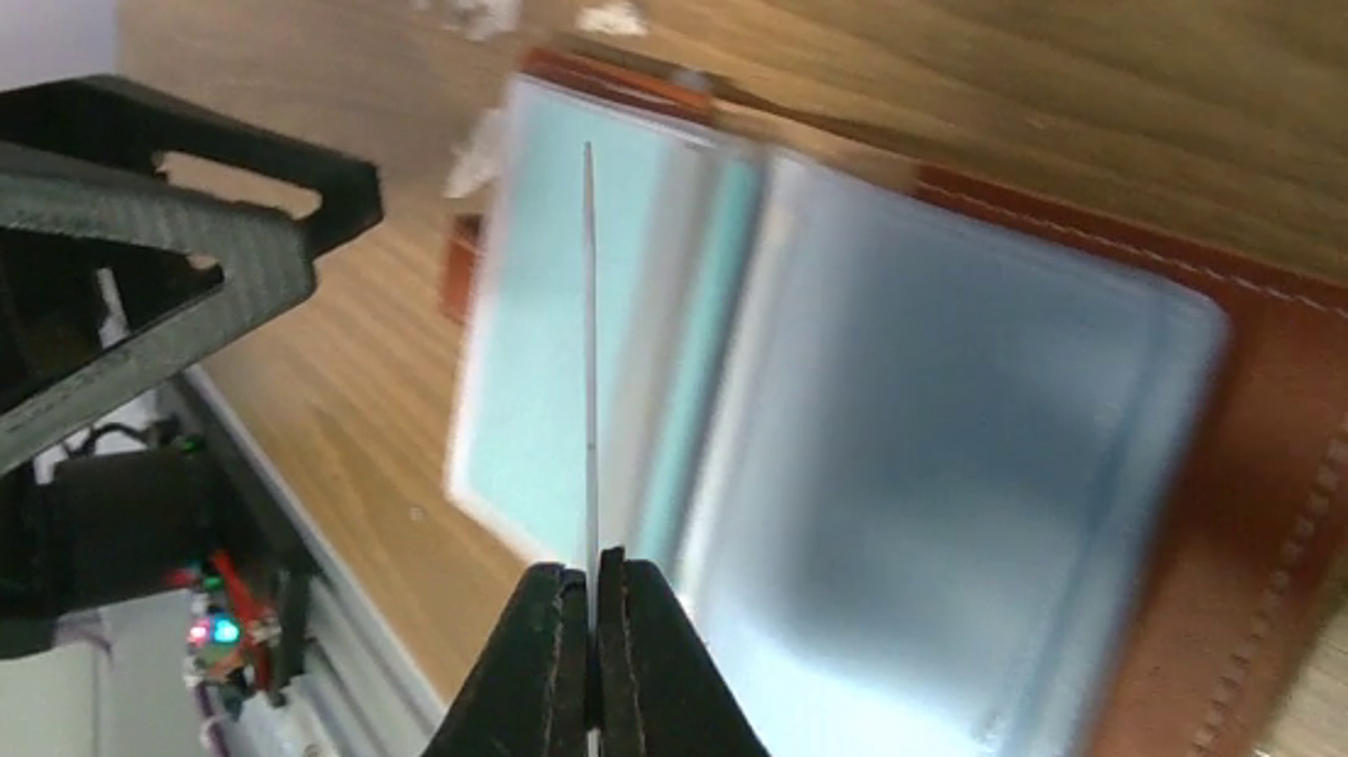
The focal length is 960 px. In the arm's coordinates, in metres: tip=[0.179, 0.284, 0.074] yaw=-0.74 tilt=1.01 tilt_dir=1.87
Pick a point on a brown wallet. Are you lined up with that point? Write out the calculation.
Brown wallet: at (1266, 506)
Going straight down, the gripper lands at: (930, 526)
Error right in the image: about 0.037 m
Error up in the image: about 0.008 m
Image right, in the arm's axes = (cos(yaw), sin(yaw)) = (cos(-0.74), sin(-0.74)) = (0.738, -0.674)
Image up, in the arm's axes = (-sin(yaw), cos(yaw)) = (0.674, 0.738)
Move = error right * image right + error up * image up = 0.037 * (0.738, -0.674) + 0.008 * (0.674, 0.738) = (0.033, -0.019) m
Target = tip + move = (0.179, 0.284) + (0.033, -0.019) = (0.212, 0.265) m
Length of the move = sqrt(0.033^2 + (-0.019)^2) = 0.038 m
Lined up (within 0.02 m)? 0.038 >= 0.02, so no
